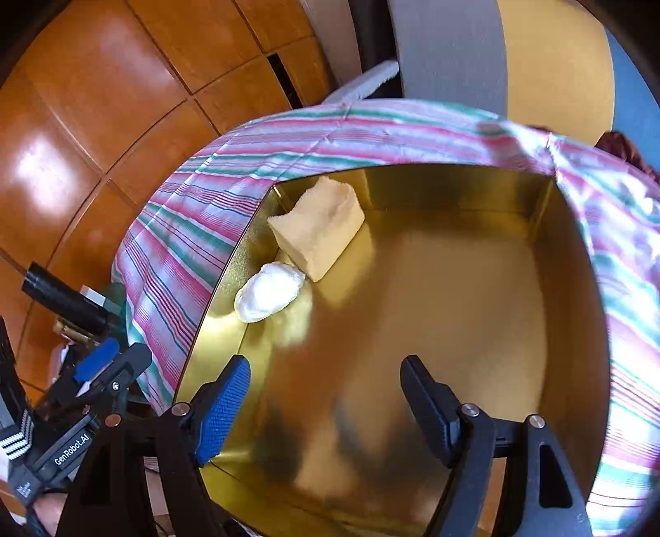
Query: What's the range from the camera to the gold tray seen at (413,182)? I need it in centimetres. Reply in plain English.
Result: 20.3 cm.
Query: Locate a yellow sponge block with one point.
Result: (318,225)
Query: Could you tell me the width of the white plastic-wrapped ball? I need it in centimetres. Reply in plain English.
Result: 3.7 cm
